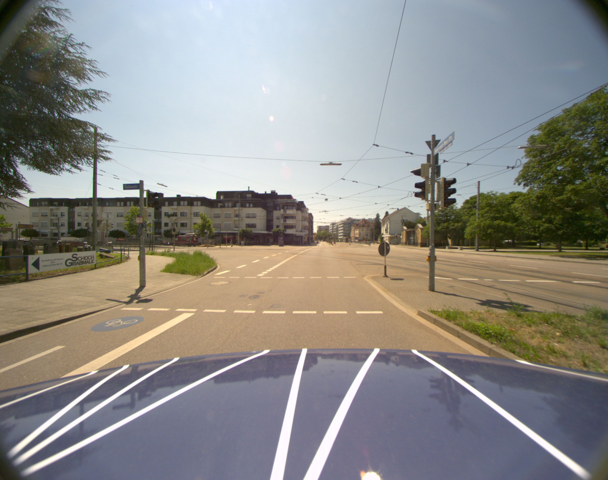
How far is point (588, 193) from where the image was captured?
15815 mm

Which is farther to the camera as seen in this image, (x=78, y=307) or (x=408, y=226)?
(x=408, y=226)

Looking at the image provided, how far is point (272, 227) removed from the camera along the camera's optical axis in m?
63.6

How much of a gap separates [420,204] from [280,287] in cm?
523

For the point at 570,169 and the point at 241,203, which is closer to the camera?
the point at 570,169

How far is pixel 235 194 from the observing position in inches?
2405

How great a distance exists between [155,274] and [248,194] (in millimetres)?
54352

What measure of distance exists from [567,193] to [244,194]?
59.0 meters

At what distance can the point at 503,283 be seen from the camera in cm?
887

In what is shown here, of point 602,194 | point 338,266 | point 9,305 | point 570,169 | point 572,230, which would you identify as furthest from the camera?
point 572,230

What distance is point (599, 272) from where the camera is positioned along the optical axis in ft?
39.0

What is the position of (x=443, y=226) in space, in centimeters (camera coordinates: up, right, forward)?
(300, 2617, 4048)

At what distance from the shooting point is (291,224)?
6314 centimetres

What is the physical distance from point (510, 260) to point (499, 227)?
40.2 feet

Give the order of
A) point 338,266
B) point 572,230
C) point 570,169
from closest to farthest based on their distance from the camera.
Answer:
point 338,266
point 570,169
point 572,230

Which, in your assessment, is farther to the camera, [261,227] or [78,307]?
[261,227]

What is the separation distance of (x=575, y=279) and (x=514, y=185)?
2079 centimetres

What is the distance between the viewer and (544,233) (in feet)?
97.3

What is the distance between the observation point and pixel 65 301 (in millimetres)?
5621

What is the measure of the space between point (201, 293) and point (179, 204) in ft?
197

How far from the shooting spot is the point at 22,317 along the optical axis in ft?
14.7

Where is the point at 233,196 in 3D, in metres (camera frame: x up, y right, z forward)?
(13.22, -20.72, 61.28)

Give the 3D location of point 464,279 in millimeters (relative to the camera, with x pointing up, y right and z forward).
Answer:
(-1680, 7135, 9550)
